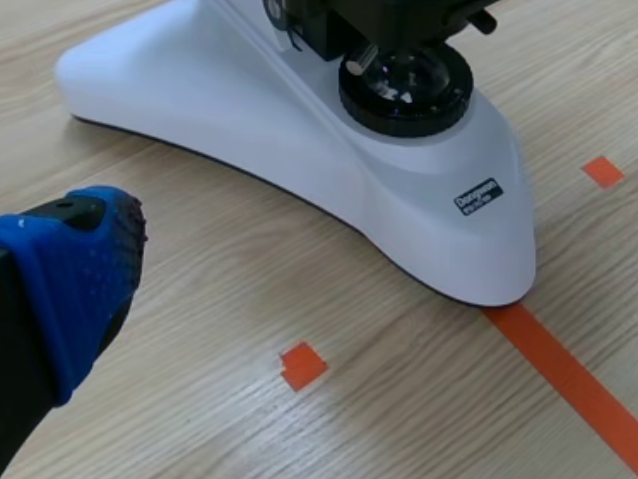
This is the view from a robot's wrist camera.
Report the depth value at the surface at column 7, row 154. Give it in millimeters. About 413mm.
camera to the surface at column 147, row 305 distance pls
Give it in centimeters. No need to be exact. 35cm or so.
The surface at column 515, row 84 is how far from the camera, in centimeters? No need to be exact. The camera is 44cm from the surface at column 515, row 84.
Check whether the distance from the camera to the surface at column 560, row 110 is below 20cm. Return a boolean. false
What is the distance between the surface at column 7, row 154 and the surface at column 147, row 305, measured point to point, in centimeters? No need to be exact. My estimate is 15cm.
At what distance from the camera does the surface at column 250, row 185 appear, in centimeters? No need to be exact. The surface at column 250, row 185 sits about 39cm away.
